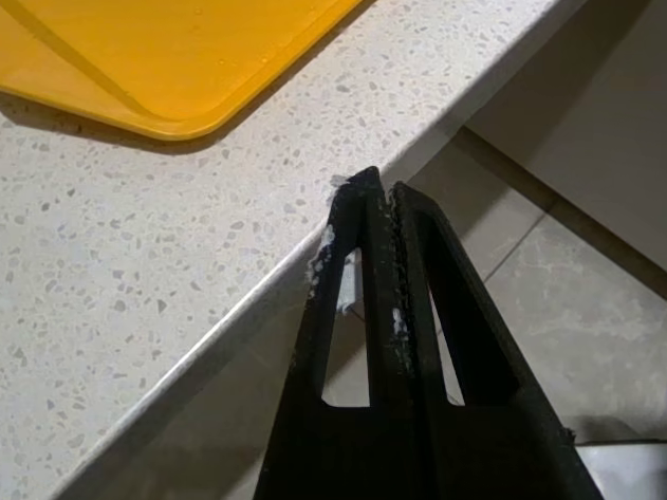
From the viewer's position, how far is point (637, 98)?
2.698ft

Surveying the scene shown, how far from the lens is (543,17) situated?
11.97 inches

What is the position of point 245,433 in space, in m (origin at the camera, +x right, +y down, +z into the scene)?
(-0.132, 0.271, 1.029)

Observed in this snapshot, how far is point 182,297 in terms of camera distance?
249 mm

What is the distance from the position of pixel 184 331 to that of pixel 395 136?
0.11 m

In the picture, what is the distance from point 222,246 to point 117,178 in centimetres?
5.2

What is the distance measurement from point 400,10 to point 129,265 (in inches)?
6.33

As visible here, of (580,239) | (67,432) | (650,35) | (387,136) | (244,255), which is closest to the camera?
(67,432)

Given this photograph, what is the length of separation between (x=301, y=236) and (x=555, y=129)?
0.80 metres

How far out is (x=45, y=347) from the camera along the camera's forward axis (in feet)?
0.79

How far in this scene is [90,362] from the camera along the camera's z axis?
0.24 m

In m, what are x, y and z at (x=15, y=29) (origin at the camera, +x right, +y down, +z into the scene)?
(-0.123, -0.086, 0.260)

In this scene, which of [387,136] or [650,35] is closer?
[387,136]

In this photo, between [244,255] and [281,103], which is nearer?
[244,255]

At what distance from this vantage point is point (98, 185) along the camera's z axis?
26.7cm

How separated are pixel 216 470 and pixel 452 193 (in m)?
0.59

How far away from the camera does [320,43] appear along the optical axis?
294 mm

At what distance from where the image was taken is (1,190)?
0.871 ft

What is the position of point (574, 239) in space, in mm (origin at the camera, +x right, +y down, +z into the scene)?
(399, -19, 1152)

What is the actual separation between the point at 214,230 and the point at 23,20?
12.3cm

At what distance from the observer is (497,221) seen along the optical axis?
1.17 meters

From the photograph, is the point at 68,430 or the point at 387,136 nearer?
the point at 68,430

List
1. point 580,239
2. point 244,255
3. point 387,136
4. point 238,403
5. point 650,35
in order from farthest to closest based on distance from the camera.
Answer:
1. point 580,239
2. point 238,403
3. point 650,35
4. point 387,136
5. point 244,255
